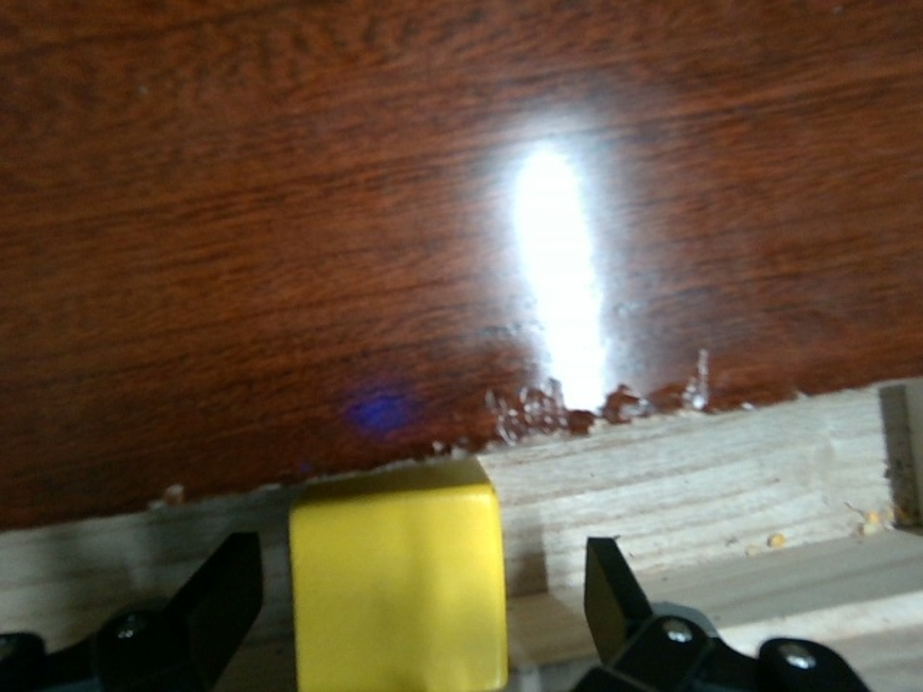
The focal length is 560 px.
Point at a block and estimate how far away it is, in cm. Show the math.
Position in the image: (398, 590)
Edges: (294, 585), (502, 573)
Span in pixels = sqrt((502 - 294)^2 + (585 - 573)^2) = 208 px
True span ≈ 4.9 cm
Depth = focal length * true span / span in pixels = 560 * 4.9 / 208 = 13.2 cm
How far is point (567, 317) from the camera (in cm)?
9.7
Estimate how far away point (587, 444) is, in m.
0.18
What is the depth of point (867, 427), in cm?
19.4
